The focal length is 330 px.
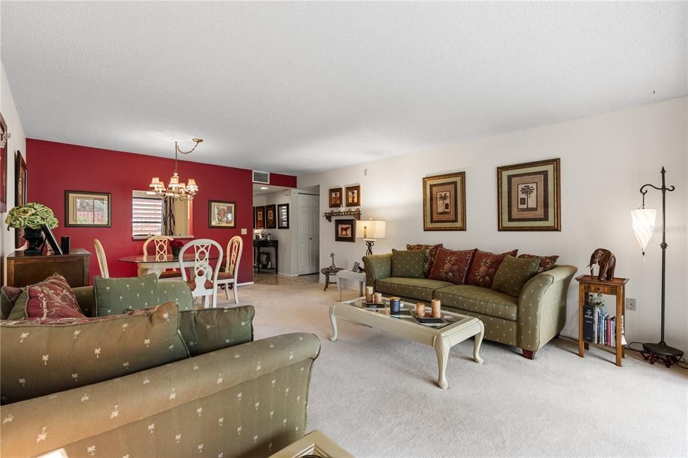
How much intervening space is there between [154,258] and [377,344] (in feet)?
10.4

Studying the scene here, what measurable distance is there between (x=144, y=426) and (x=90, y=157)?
530cm

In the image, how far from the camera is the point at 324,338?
134 inches

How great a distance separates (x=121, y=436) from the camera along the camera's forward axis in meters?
0.93

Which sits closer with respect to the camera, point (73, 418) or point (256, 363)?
point (73, 418)

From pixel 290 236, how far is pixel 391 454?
622 centimetres

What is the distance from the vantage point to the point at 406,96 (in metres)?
2.96

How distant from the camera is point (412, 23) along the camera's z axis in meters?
1.91

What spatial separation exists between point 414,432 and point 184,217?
522 centimetres

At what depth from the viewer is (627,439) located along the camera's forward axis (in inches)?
71.2

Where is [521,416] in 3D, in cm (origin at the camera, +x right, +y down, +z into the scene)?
(109, 115, 202)

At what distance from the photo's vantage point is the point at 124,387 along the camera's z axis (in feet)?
3.00

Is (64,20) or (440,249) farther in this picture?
(440,249)

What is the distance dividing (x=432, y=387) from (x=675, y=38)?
276cm

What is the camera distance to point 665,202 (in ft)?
9.93

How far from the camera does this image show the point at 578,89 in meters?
2.81

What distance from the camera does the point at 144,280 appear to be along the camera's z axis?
234 cm

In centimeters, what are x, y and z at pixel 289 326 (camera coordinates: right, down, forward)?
(-62, 113, 378)

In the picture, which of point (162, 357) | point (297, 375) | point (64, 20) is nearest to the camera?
point (162, 357)

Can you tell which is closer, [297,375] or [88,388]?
[88,388]

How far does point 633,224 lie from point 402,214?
9.55 feet

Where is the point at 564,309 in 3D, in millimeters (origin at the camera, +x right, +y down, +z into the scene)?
(2240, 824, 3336)

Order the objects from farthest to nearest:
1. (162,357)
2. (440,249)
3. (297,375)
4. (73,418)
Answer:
(440,249), (297,375), (162,357), (73,418)
